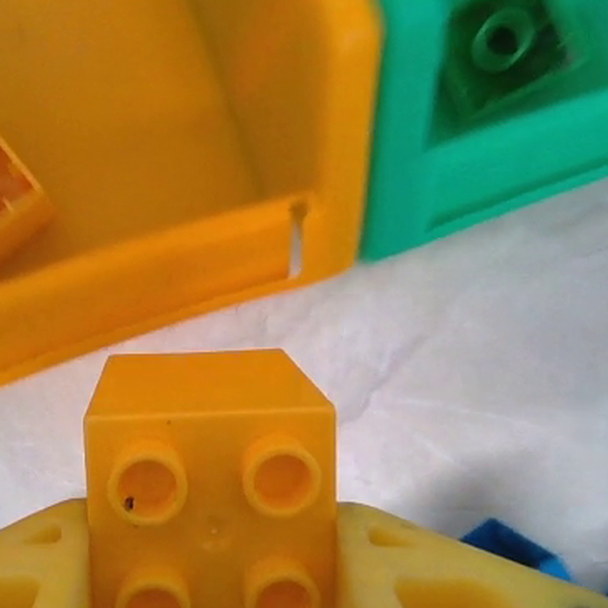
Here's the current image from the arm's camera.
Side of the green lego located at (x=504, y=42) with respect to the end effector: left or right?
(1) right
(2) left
1
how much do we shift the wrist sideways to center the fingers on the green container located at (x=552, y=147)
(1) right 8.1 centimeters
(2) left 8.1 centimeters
1
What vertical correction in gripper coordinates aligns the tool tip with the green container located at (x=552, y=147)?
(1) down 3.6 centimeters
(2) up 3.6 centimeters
2
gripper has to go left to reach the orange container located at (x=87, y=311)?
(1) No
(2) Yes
2
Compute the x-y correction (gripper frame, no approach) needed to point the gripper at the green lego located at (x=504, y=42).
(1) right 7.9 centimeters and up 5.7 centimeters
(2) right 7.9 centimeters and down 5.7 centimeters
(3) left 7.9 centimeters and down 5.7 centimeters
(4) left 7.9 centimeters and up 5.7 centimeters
1
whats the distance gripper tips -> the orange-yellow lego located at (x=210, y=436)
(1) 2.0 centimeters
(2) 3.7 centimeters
1
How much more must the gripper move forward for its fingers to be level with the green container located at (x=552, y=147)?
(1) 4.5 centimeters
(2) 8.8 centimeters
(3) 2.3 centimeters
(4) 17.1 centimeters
2
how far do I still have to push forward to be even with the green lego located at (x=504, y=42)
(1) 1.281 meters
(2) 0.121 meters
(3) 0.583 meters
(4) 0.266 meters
2
